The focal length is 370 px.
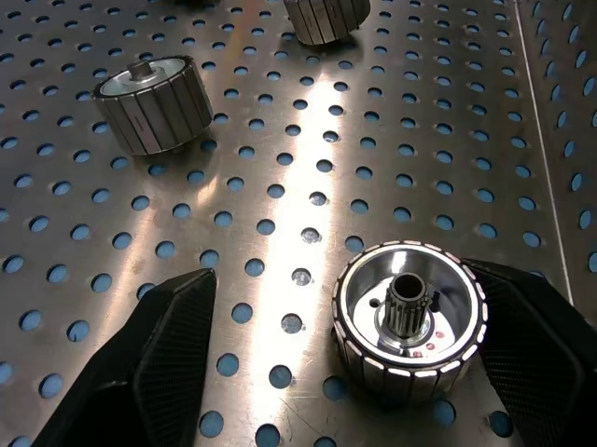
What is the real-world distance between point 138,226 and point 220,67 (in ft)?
0.317

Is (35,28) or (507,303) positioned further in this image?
(35,28)

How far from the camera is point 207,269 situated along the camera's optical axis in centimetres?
9.5

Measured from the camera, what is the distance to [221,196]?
139 mm

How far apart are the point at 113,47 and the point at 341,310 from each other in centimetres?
19.4

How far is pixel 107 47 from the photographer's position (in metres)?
0.197

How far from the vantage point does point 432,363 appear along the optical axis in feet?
0.264

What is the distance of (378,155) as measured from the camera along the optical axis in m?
0.149

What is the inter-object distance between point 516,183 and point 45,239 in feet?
0.574

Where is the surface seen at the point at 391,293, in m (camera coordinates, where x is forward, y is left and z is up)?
(0.086, -0.022, -0.016)

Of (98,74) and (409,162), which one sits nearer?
(409,162)

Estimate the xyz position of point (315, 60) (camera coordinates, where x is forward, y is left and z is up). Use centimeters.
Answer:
(18.6, -0.9, 8.5)

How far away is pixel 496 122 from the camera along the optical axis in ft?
0.525

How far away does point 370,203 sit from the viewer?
0.136 metres

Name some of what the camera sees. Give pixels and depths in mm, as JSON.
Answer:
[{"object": "roller", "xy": [410, 321], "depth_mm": 88}]

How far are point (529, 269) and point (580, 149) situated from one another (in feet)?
0.154

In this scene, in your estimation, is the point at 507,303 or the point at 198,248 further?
the point at 198,248

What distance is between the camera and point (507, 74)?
7.05 inches
